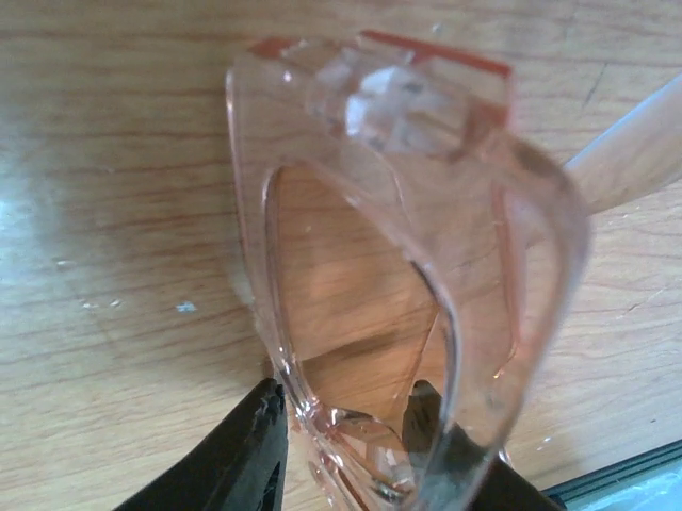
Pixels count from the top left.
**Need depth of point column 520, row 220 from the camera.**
From the lens, point column 520, row 220 is about 0.082 meters away.

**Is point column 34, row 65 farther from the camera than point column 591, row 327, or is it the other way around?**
Between point column 34, row 65 and point column 591, row 327, the greater distance from the camera belongs to point column 591, row 327.

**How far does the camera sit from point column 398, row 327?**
Point column 398, row 327 is at a depth of 0.096 meters.

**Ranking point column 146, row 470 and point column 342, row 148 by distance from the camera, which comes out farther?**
Out of point column 146, row 470 and point column 342, row 148, the one further from the camera is point column 146, row 470.

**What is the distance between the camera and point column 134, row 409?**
The camera's distance to point column 134, row 409 comes out to 0.087 meters.

